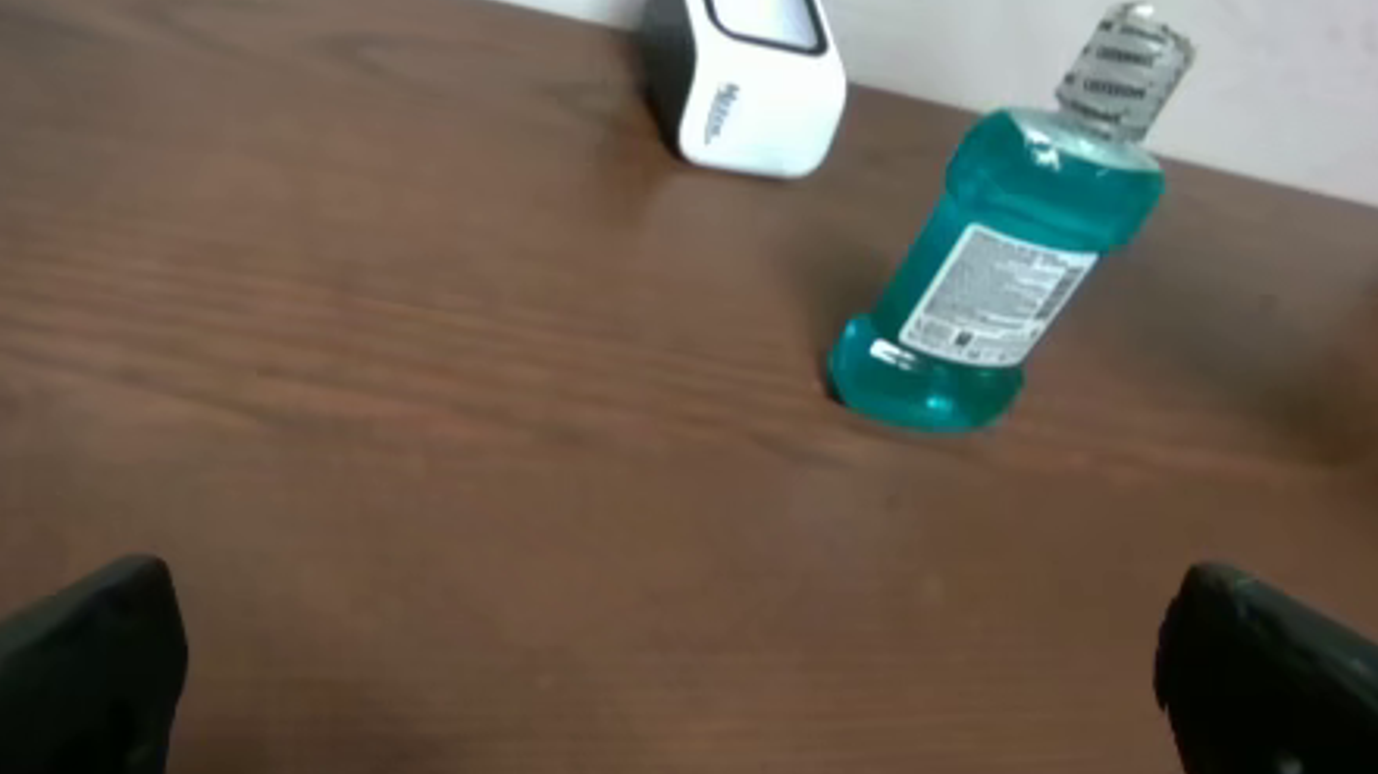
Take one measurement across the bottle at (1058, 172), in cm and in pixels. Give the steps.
True span ≈ 17.4 cm
Edges: (877, 419), (1167, 26)
Span in pixels = √((1167 − 877)² + (419 − 26)²) = 488 px
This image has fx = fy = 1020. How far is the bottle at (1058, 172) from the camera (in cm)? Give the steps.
Depth = focal length × true span ÷ span in pixels = 1020 × 17.4 ÷ 488 = 36.4 cm
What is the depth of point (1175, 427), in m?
0.48
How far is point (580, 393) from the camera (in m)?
0.35
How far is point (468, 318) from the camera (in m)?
0.36
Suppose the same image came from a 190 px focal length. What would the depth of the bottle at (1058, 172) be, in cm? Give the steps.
Depth = focal length × true span ÷ span in pixels = 190 × 17.4 ÷ 488 = 6.8 cm
